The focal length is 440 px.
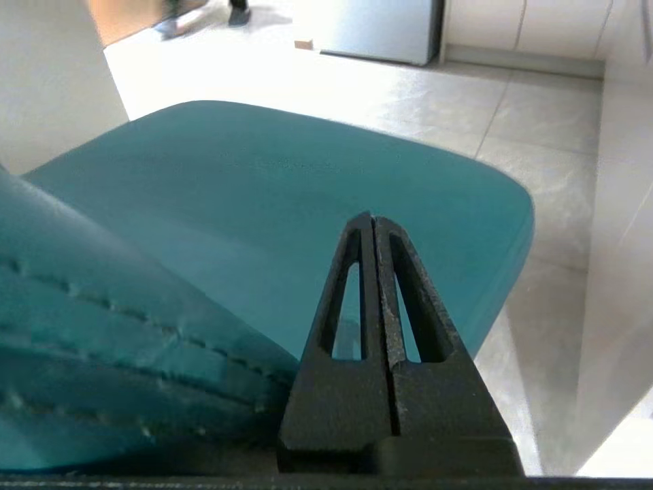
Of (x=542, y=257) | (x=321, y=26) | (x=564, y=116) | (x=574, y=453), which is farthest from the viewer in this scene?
(x=321, y=26)

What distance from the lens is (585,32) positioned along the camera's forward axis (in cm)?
166.7

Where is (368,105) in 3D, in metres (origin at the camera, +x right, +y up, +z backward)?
(0.164, 0.538, -1.698)

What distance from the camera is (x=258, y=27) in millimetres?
2463

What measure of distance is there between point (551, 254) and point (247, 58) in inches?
66.69

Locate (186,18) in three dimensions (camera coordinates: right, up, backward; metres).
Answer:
(-0.855, 1.378, -2.689)

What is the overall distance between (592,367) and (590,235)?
461 mm

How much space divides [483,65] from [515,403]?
5.202 feet

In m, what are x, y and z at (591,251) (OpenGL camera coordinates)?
(0.651, -0.017, -1.051)

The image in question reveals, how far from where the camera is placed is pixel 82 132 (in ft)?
4.249

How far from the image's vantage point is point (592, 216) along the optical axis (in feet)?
3.768

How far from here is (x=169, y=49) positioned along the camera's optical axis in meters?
2.321

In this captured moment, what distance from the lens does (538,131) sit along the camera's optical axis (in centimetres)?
148.0

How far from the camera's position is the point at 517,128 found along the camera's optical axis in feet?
4.940

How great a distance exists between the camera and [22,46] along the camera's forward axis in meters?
1.089

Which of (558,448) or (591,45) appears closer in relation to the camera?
(558,448)

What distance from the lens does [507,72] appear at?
1836mm

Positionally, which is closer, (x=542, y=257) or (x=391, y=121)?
(x=542, y=257)

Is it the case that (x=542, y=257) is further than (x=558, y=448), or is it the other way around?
(x=542, y=257)

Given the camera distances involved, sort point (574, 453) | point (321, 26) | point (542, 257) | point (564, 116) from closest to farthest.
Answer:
point (574, 453) → point (542, 257) → point (564, 116) → point (321, 26)

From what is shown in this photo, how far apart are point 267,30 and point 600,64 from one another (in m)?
1.659

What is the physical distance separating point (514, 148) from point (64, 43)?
4.431 ft

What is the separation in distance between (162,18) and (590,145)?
244.7 cm
